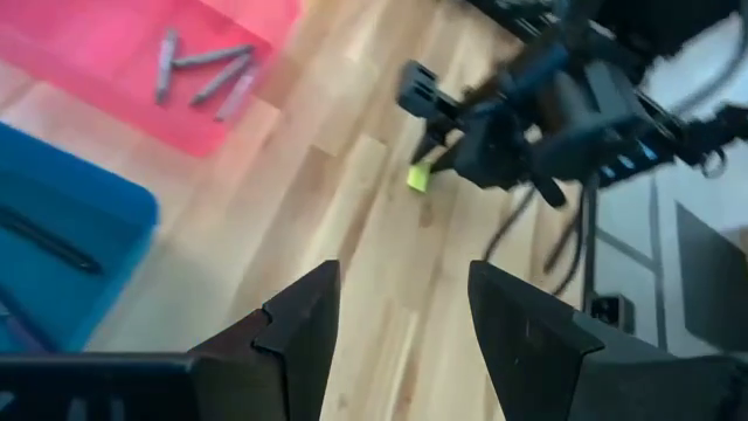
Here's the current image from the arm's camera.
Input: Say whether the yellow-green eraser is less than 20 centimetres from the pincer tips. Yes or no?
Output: No
